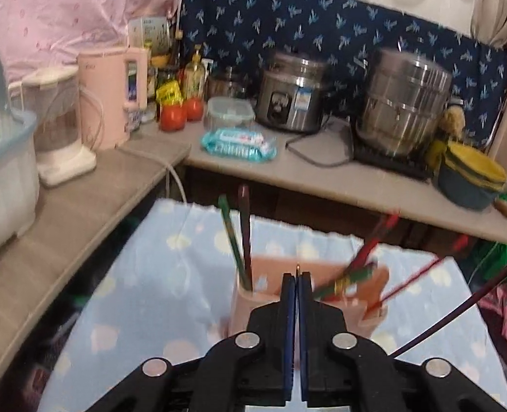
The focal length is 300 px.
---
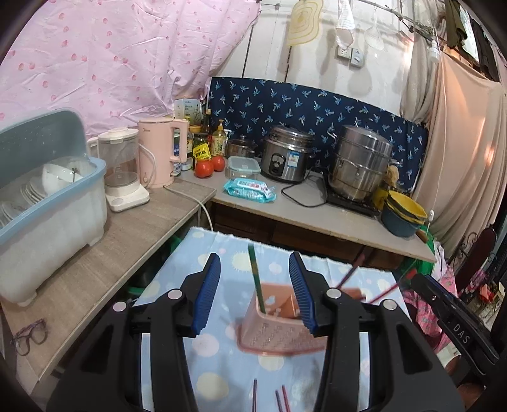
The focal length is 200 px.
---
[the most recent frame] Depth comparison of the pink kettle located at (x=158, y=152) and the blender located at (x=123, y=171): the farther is the pink kettle.
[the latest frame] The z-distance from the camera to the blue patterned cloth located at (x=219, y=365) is 247 mm.
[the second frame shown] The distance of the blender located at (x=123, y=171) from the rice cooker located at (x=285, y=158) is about 683 mm.
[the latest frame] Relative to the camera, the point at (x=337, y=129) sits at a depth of 1012 mm.
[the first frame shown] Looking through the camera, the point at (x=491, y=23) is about 781 mm away.
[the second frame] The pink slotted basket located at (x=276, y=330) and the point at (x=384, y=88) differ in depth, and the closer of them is the pink slotted basket located at (x=276, y=330).
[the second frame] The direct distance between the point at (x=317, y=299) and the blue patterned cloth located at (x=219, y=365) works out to 301 mm.
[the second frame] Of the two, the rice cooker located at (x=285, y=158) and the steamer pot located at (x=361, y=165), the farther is the rice cooker.
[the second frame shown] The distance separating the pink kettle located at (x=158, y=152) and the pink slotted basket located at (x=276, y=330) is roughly 614 mm.
